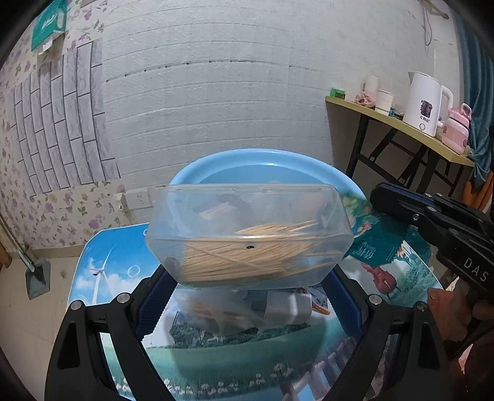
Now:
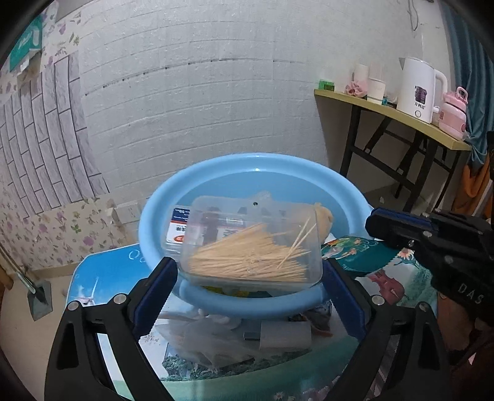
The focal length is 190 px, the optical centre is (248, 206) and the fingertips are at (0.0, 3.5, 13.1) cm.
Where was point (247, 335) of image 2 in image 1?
[254, 304]
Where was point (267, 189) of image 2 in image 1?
[279, 182]
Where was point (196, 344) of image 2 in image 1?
[206, 312]
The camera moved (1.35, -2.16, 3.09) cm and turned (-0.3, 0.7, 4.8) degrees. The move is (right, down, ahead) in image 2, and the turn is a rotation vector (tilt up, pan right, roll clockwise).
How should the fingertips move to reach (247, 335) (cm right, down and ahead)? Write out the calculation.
Match in image 1: (254, 304)
Lens distortion: too large to triangulate
Depth by eye: about 15.8 cm
Right of the camera: about -0.1 cm
Down from the camera: about 12.9 cm
Offset = (right, down, depth) - fingertips = (-0.1, 12.9, 15.8) - (0.0, 3.5, 13.1) = (-0.1, 9.4, 2.7) cm
Between the fingers? no
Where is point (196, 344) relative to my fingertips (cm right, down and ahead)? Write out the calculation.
Match in image 1: (206, 312)
Lens distortion: too large to triangulate
Depth by eye: about 14.9 cm
Right of the camera: about -5.2 cm
Down from the camera: about 14.0 cm
Offset = (right, down, depth) - fingertips = (-5.2, 14.0, 14.9) - (0.0, 3.5, 13.1) = (-5.2, 10.5, 1.8) cm
Between the fingers? no
